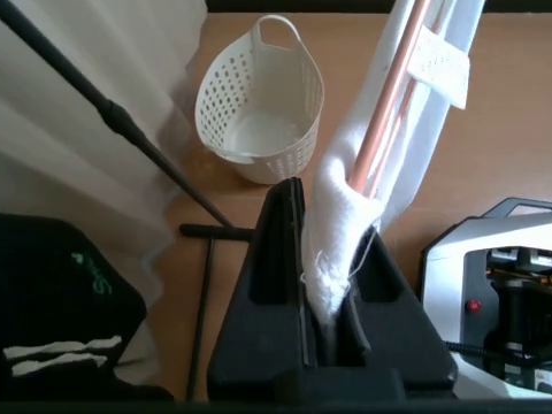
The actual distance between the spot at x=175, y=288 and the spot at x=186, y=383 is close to thirty-one centimetres.
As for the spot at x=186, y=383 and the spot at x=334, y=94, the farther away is the spot at x=334, y=94.
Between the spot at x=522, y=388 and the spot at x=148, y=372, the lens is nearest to the spot at x=522, y=388.
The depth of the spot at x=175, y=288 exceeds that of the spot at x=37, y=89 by sixty-three centimetres.
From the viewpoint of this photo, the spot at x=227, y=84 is one hundred twenty-five centimetres away.
